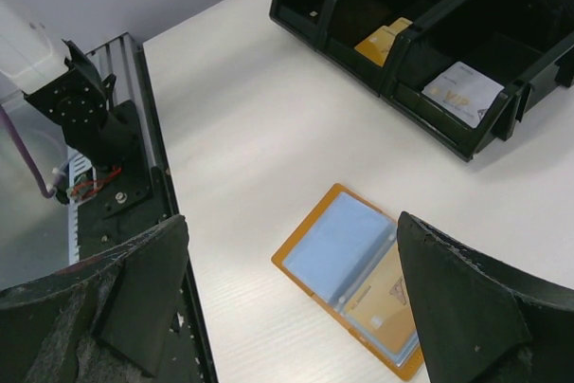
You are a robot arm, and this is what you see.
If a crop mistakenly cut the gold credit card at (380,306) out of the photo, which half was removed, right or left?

right

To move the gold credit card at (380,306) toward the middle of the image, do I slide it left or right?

left

